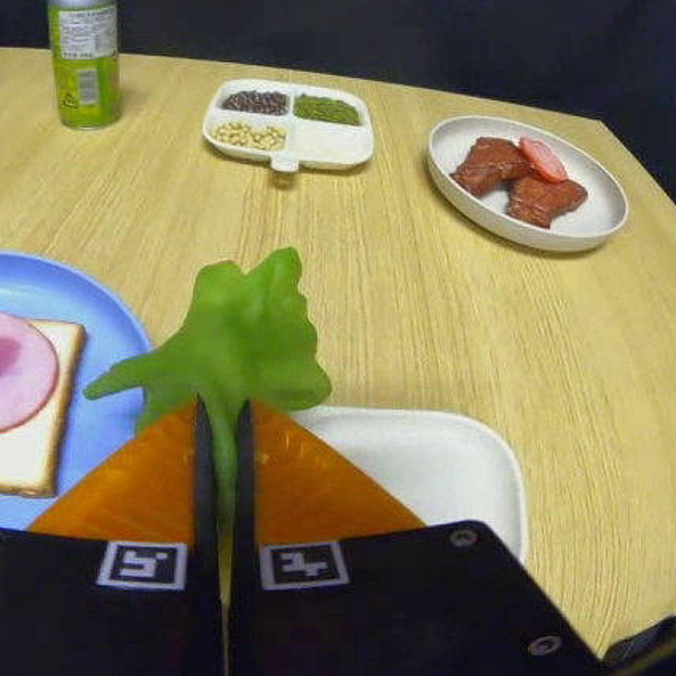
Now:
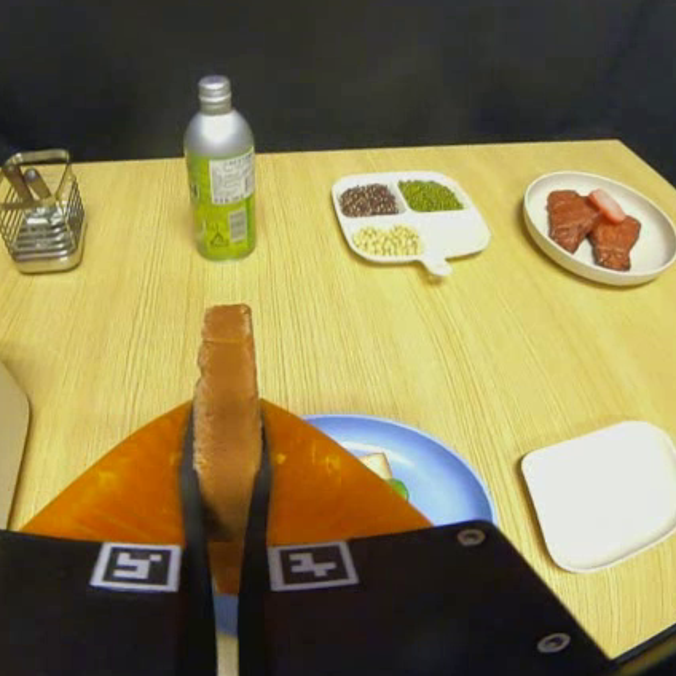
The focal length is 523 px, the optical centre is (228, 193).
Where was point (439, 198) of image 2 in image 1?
[336, 113]
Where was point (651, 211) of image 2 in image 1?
[605, 183]
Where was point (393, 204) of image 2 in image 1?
[279, 109]
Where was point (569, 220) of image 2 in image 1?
[484, 161]
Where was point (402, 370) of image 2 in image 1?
[179, 254]
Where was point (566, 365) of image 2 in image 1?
[401, 306]
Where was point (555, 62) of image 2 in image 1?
[530, 16]
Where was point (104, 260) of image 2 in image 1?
out of view
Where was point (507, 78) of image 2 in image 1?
[471, 24]
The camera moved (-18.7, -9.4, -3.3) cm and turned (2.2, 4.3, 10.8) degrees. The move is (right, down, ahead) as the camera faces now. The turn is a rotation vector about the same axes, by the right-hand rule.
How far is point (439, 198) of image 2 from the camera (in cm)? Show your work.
In image 1: (336, 113)
Lens distortion: too large to triangulate
Estimated depth ≈ 56.3 cm
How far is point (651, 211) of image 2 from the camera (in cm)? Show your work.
In image 1: (605, 183)
Lens distortion: too large to triangulate
Estimated depth ≈ 47.8 cm
